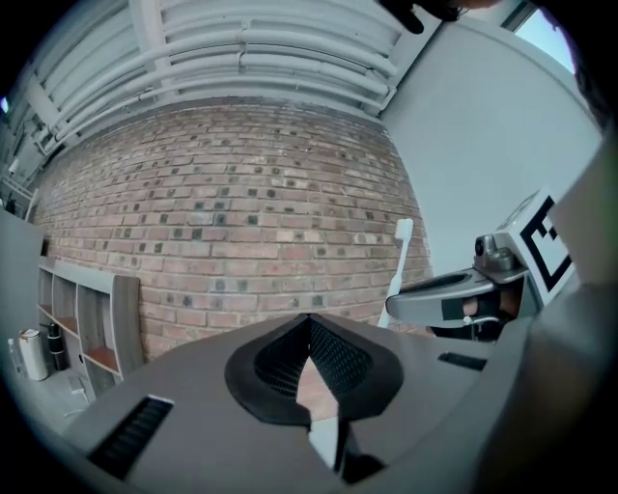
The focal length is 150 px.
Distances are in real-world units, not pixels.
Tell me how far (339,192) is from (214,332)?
723 mm

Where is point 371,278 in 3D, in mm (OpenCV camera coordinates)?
(257, 134, 560)

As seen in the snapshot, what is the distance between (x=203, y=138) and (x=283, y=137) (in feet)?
1.357

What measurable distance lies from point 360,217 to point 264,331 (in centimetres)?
63.0

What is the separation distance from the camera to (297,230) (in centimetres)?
53.6

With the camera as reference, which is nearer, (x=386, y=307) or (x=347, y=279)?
(x=386, y=307)

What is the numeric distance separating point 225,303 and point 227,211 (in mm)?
321

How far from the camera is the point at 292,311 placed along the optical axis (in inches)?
18.06

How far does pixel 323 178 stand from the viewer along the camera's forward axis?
62.8cm

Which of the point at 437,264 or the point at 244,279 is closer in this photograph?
the point at 244,279

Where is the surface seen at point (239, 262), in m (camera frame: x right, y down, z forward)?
(-0.226, 0.058, 0.459)

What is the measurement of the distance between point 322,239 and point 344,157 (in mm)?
494

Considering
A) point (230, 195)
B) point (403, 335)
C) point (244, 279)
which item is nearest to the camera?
point (403, 335)

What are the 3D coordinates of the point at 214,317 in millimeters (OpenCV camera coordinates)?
(-299, 233, 395)

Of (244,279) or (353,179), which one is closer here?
(244,279)

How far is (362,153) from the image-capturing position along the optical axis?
75.2cm

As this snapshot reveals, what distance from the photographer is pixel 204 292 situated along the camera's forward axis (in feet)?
1.336

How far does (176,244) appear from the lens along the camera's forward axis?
41.5 cm

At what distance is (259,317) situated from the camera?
1.411 feet

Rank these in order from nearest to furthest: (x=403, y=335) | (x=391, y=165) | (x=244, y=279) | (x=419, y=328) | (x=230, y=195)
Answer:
(x=403, y=335)
(x=244, y=279)
(x=230, y=195)
(x=419, y=328)
(x=391, y=165)

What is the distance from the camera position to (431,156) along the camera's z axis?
652 millimetres

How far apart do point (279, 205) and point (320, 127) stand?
2.012 feet

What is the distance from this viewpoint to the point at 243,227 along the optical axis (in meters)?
0.491
